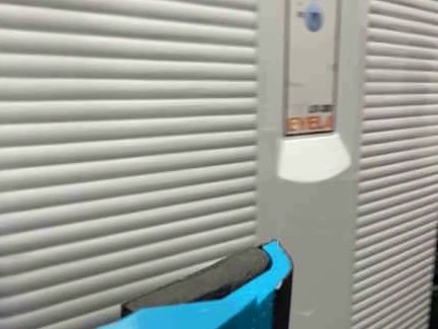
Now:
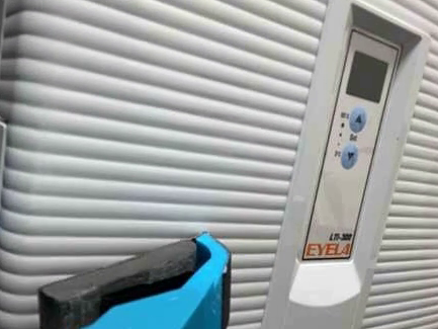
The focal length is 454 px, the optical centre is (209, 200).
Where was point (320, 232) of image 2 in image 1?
[298, 105]
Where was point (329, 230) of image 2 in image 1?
[307, 102]
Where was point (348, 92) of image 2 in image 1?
out of view
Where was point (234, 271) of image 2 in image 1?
[215, 151]
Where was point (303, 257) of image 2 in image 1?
[286, 133]
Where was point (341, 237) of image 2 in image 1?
[321, 109]
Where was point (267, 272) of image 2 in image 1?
[250, 150]
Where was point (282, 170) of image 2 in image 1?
[245, 35]
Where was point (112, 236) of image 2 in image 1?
[74, 120]
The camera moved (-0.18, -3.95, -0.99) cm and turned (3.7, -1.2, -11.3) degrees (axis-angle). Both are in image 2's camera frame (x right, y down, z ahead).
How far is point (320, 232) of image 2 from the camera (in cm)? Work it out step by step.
In image 1: (298, 105)
Lens distortion: small
Corrected for the turn = (298, 105) rotated by (-3.7, 1.2, 11.3) degrees = (321, 155)
Shift in y = 155 − 232 = -77 px
Pixels from centre = 155 − 200 = -45 px
Depth = (focal length × move down − pixels from centre × move ahead) ÷ shift = (454 × (-3.95) − (-45) × (-0.99)) ÷ (-77) = (-1793.3 − 44.55) ÷ (-77) = -1837.85 ÷ (-77) = 23.9 cm
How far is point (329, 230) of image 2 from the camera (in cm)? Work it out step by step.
In image 1: (307, 102)
Lens distortion: small
Corrected for the turn = (307, 102) rotated by (-3.7, 1.2, 11.3) degrees = (330, 154)
Shift in y = 154 − 230 = -76 px
Pixels from centre = 154 − 200 = -46 px
Depth = (focal length × move down − pixels from centre × move ahead) ÷ shift = (454 × (-3.95) − (-46) × (-0.99)) ÷ (-76) = (-1793.3 − 45.54) ÷ (-76) = -1838.84 ÷ (-76) = 24.2 cm
